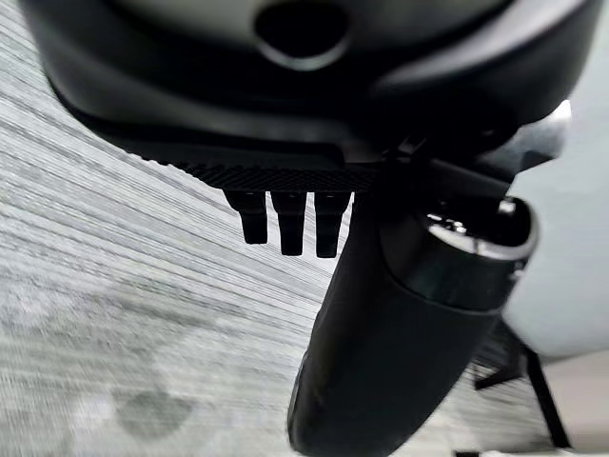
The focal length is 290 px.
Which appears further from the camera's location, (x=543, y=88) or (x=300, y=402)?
(x=300, y=402)

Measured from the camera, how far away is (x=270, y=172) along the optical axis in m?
0.073

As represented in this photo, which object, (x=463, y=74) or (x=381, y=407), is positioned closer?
(x=463, y=74)

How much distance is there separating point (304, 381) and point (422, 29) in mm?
81

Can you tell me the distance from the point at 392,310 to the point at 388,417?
0.034m

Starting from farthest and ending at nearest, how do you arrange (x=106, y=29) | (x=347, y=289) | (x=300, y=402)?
(x=300, y=402), (x=347, y=289), (x=106, y=29)

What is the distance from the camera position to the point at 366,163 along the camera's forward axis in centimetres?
6.2

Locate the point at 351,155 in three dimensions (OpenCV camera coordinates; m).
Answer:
(0.007, -0.018, 0.060)

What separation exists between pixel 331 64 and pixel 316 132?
13 millimetres

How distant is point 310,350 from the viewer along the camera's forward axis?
80 millimetres

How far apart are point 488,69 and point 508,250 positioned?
0.028m

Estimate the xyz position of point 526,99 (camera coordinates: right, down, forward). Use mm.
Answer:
(34, -23, 48)

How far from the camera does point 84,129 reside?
11.41 inches

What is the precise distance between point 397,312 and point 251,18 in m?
0.051

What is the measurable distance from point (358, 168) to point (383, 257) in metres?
0.022

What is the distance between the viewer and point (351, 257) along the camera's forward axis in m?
0.062

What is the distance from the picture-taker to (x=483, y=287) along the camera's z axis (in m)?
0.047

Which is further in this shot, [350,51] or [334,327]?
[334,327]

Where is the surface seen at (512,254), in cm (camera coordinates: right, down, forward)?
(3.1, 0.2, 4.6)

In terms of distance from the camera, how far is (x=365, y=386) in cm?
6.5

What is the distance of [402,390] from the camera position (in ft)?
0.210

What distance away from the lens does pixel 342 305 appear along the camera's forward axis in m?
0.063

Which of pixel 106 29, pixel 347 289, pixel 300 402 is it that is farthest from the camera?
pixel 300 402
